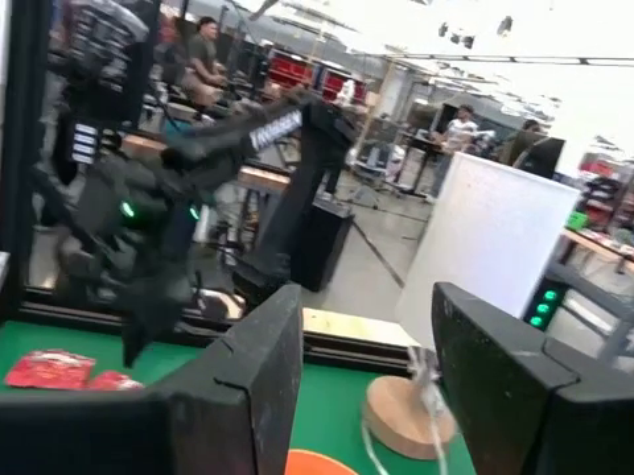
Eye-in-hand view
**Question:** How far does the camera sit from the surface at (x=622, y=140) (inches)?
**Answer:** The depth is 162.4 inches.

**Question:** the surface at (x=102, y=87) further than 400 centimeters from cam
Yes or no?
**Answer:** no

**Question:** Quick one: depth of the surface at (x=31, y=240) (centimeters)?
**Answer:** Approximately 59.3 centimeters.

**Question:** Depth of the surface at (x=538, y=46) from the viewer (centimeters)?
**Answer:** Depth: 444.1 centimeters.

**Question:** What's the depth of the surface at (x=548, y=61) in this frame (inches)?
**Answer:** Somewhere near 174.5 inches.

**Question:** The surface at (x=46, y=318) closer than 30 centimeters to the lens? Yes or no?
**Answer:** no

